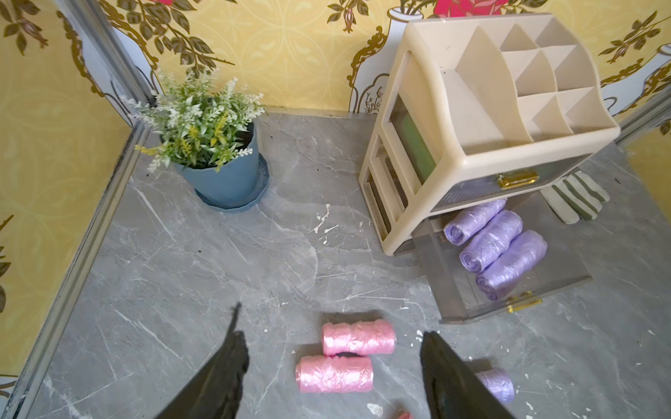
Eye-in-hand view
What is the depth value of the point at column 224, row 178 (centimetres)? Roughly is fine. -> 37 cm
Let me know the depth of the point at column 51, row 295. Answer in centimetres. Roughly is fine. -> 39 cm
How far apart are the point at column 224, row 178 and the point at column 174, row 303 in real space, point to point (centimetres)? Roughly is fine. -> 19 cm
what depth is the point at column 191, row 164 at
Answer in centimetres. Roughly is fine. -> 34 cm
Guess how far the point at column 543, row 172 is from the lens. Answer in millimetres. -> 299 mm
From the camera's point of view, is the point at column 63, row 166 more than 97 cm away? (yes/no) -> No
